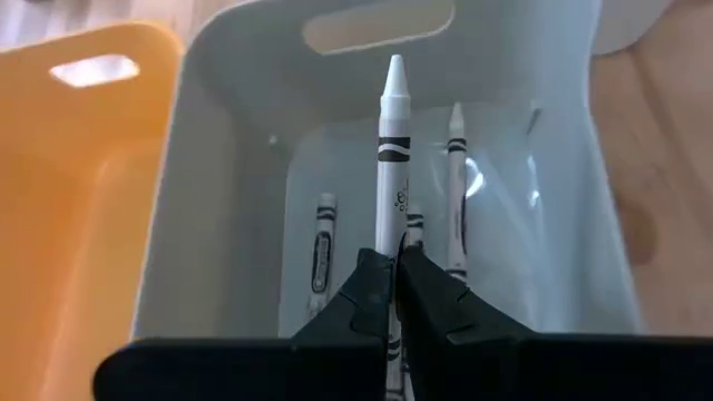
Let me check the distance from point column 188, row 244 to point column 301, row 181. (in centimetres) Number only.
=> 7.7
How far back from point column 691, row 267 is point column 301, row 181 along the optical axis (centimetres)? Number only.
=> 5.3
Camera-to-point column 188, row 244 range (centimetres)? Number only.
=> 12.5
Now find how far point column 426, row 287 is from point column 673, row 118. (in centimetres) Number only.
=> 15.7
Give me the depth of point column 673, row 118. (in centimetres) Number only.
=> 15.7
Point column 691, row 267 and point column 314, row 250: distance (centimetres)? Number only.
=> 15.5
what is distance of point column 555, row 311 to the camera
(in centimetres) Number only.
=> 14.1
